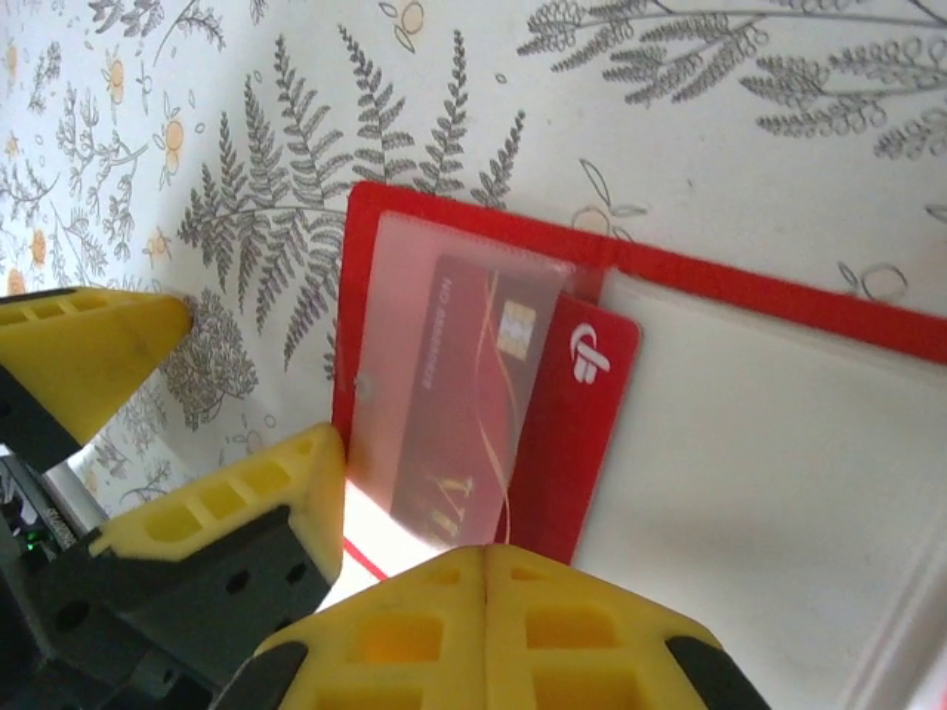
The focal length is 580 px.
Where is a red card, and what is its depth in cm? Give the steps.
Pixel: (589, 351)
Edge pixels: (528, 417), (607, 442)
Size in pixels = sqrt((607 - 528)^2 + (442 - 417)^2) = 83 px
Real size: about 1.8 cm
Distance = focal length * real size / size in pixels = 580 * 1.8 / 83 = 12.6 cm
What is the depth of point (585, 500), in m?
0.119
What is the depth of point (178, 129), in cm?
21.7
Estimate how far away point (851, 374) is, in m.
0.093
